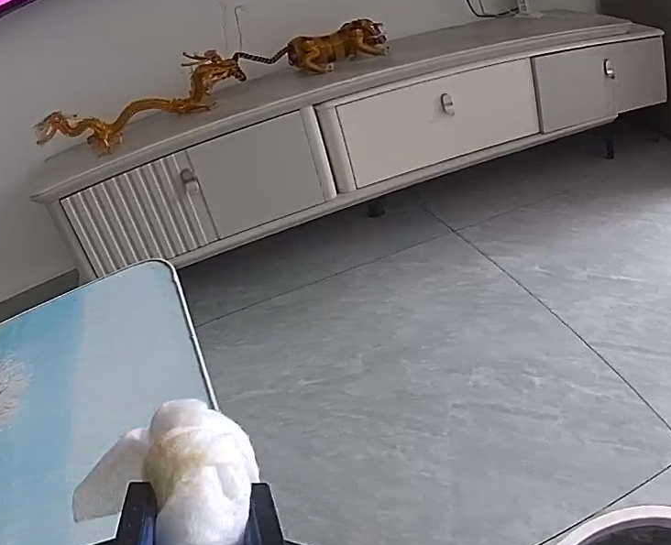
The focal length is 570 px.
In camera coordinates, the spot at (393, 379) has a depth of 0.96 m.
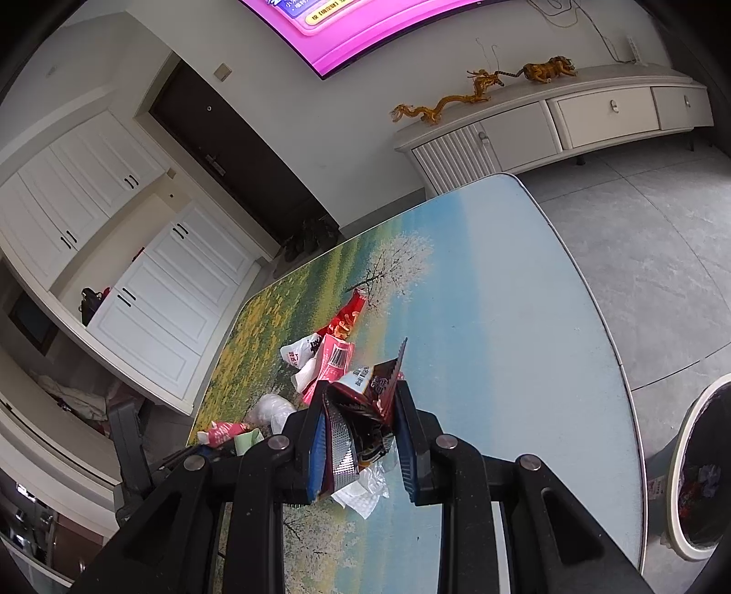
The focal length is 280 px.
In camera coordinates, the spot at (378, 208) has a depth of 1.43 m.
